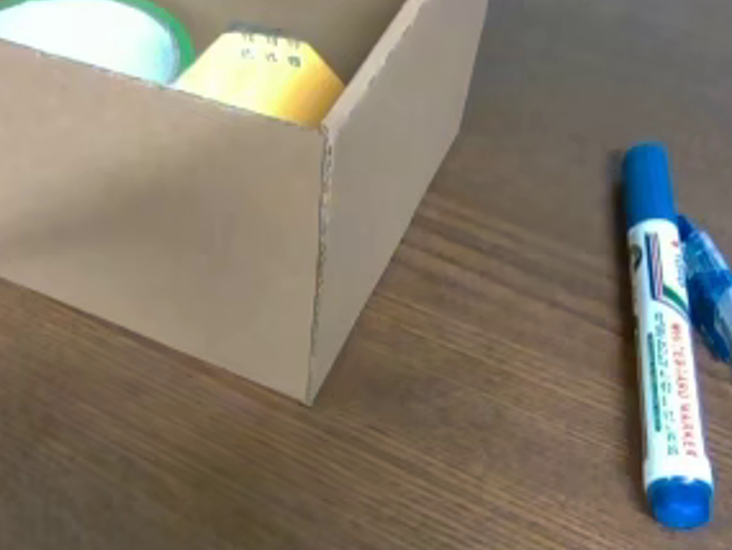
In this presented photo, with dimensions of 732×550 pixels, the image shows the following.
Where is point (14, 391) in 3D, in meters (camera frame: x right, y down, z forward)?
(-0.106, 0.035, 0.237)

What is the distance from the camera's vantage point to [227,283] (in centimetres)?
22.7

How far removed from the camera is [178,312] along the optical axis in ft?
0.80

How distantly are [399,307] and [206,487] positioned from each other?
0.283ft

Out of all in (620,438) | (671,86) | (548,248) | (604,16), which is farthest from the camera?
(604,16)

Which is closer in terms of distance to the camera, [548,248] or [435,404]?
[435,404]

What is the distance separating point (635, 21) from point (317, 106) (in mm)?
185

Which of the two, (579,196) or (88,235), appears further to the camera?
(579,196)

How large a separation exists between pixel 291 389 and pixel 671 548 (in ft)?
0.35

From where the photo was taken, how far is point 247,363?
0.809 feet

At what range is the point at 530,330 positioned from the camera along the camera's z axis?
10.65 inches

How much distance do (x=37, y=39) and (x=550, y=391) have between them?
20.7 centimetres

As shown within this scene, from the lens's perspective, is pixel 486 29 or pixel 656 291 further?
pixel 486 29

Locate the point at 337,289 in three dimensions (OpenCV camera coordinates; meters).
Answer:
(-0.008, 0.004, 0.230)

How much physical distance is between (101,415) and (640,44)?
0.27 m

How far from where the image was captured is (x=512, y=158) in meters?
0.32

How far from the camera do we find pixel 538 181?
0.32m

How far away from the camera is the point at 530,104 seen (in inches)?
13.57

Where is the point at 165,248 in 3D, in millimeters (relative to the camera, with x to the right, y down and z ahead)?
(-56, -7, 227)

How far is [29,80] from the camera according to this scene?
202mm

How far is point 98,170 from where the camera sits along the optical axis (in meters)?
0.21

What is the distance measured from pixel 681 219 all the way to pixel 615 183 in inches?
1.26

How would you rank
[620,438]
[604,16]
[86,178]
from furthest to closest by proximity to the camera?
[604,16], [620,438], [86,178]
